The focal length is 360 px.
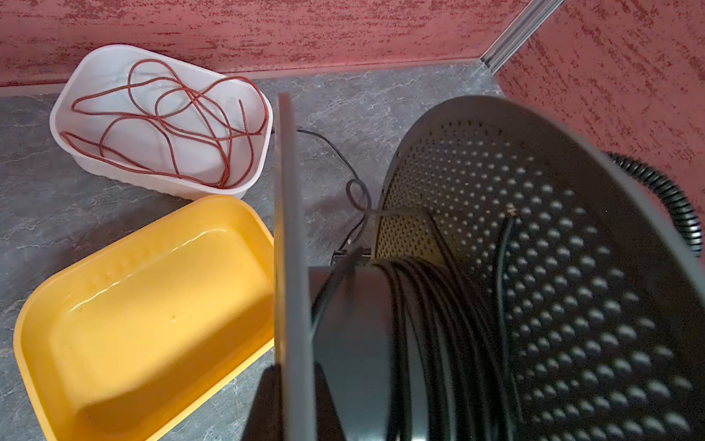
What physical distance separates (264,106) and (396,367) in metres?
0.405

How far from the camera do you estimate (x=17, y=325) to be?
277 mm

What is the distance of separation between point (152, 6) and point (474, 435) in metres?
0.502

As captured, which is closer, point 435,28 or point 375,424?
point 375,424

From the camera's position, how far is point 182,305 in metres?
0.394

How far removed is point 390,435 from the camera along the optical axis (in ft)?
0.357

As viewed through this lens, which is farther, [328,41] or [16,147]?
[328,41]

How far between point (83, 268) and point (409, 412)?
34.2 cm

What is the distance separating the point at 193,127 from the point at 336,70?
28.0 centimetres

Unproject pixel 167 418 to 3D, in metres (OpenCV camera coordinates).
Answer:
(-0.167, 0.165, 0.320)

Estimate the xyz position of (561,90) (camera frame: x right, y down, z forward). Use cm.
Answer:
(39.5, -24.0, 75.9)

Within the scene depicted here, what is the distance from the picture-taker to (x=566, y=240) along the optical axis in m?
0.096

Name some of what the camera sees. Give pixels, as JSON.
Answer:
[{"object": "cable", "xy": [433, 332]}]

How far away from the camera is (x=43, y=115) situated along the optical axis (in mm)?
396

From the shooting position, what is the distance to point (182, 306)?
39.4 cm

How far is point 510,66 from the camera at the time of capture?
2.706 feet

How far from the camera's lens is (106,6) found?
14.57 inches

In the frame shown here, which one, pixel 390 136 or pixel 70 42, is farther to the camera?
pixel 390 136
